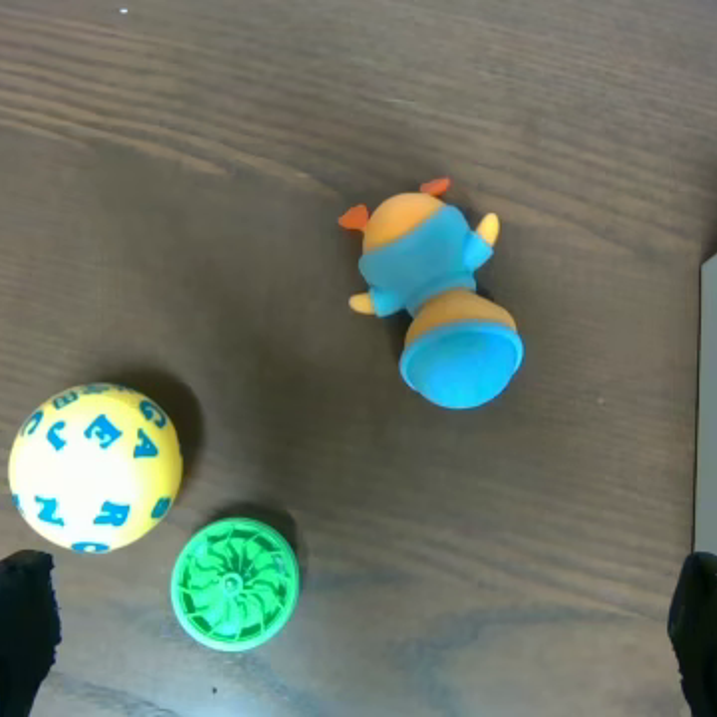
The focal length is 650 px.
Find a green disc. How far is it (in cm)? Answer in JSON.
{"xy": [234, 586], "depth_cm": 25.9}
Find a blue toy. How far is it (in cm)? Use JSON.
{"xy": [423, 257], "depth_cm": 28.9}
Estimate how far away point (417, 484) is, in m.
0.302
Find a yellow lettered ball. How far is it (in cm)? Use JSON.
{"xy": [96, 457], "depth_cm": 23.5}
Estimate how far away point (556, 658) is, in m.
0.285
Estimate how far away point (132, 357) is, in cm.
31.0
